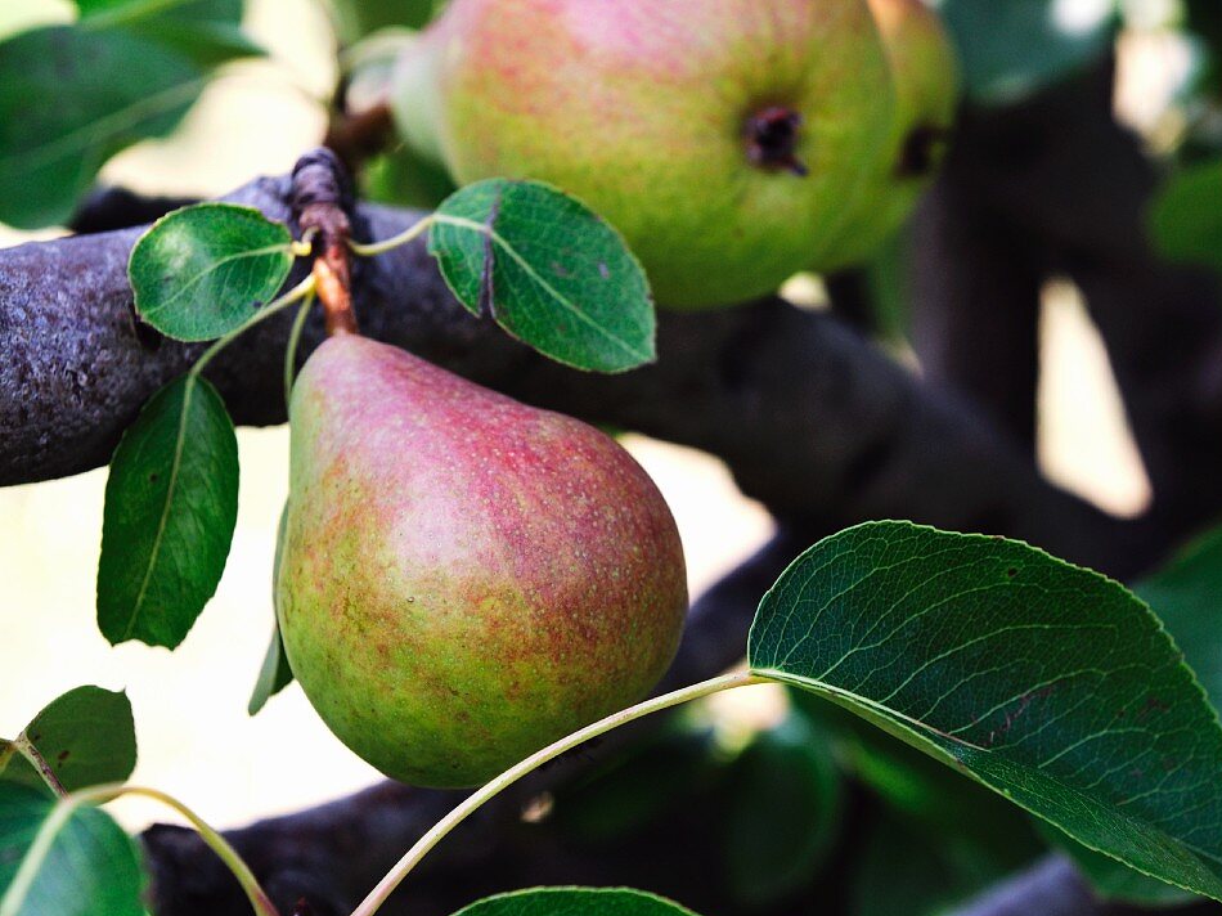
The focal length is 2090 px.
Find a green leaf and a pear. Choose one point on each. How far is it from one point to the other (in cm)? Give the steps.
Green leaf: at (1023, 692), depth ≈ 29.9 cm
Pear: at (465, 569), depth ≈ 28.4 cm
Gap in the image plane ≈ 8.0 cm
Depth gap = 29.9 − 28.4 = 1.5 cm
Total distance = √(gap in the image plane² + depth gap²) = √(8.0² + 1.5²) = 8.1 cm
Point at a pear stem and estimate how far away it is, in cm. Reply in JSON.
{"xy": [327, 233], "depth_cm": 33.9}
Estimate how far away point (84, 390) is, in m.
0.323
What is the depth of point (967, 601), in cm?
29.8
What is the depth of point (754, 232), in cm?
37.3
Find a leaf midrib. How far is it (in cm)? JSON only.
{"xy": [1028, 768], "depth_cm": 29.5}
